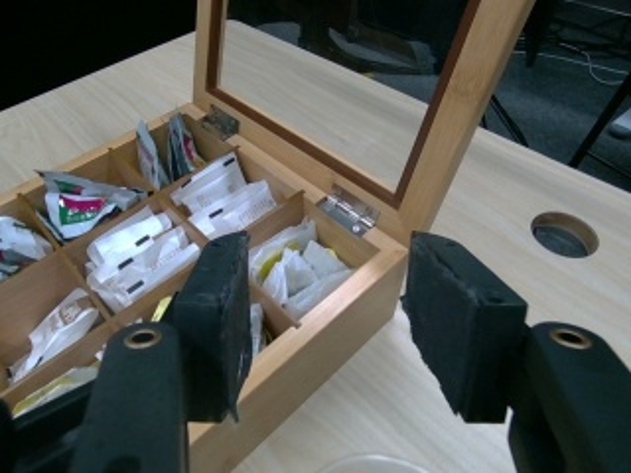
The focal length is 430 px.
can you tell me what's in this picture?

a dark two-fingered gripper is reaching toward an open wooden box with compartments full of small packets, some of which look like tea bags.

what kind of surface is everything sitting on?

it's a pale table top with a light wood grain.

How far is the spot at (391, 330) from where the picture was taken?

It's about 11.9 in away.

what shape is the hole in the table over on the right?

the hole is round.

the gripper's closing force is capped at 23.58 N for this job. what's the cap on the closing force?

23.58 N

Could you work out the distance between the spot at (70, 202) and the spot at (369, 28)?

About 8.8 in.

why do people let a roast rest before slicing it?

resting helps the meat hold on to its juices when it's cut.

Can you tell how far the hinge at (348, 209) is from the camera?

It's roughly 10.7 in from the lens.

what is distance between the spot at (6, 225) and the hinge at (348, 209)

That's roughly 8.8 in.

